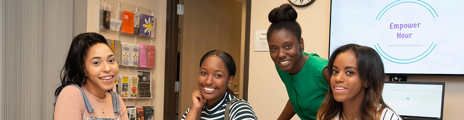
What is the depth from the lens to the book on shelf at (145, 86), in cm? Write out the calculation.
Opposite edges: (143, 70), (144, 98)
True size across the line of sight ≈ 25.1 cm
Size in pixels = √((144 − 143)² + (98 − 70)²) = 28 px
Focal length ≈ 360 px
Distance from the camera = focal length × true size / size in pixels = 360 × 25.1 / 28 = 322.7 cm
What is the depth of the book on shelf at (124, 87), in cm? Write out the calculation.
Opposite edges: (124, 75), (124, 97)
True size across the line of sight ≈ 18.8 cm
Size in pixels = 97 − 75 = 22 px
Distance from the camera = focal length × true size / size in pixels = 360 × 18.8 / 22 = 307.6 cm
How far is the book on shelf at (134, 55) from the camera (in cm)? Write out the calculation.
Opposite edges: (134, 44), (134, 66)
True size across the line of sight ≈ 19.9 cm
Size in pixels = 66 − 44 = 22 px
Distance from the camera = focal length × true size / size in pixels = 360 × 19.9 / 22 = 325.6 cm
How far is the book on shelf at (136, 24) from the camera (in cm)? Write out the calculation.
Opposite edges: (135, 12), (138, 34)
True size across the line of sight ≈ 20.2 cm
Size in pixels = √((138 − 135)² + (34 − 12)²) = 22 px
Distance from the camera = focal length × true size / size in pixels = 360 × 20.2 / 22 = 330.5 cm
